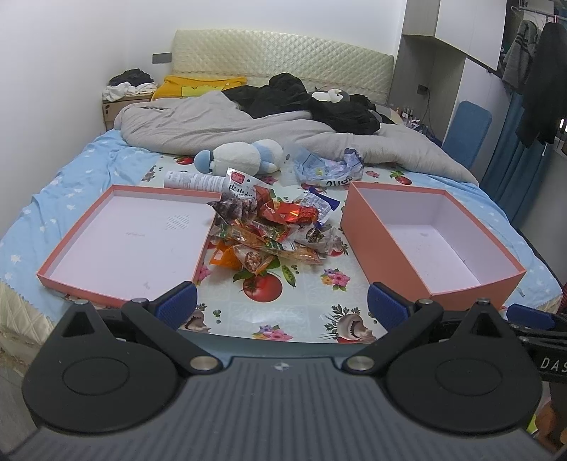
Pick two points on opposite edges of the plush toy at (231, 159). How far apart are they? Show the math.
Physical span: about 25.5 cm
Opposite edges: (193, 163), (283, 155)
Span in pixels = sqrt((283 - 193)^2 + (163 - 155)^2) = 90 px
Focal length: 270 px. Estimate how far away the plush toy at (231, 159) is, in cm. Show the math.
Distance = focal length * physical span / span in pixels = 270 * 25.5 / 90 = 76.5 cm
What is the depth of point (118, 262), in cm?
43.0
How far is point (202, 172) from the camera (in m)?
0.679
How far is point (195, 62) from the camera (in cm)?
172.0
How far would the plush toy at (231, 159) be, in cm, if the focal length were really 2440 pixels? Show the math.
Distance = focal length * physical span / span in pixels = 2440 * 25.5 / 90 = 691.3 cm
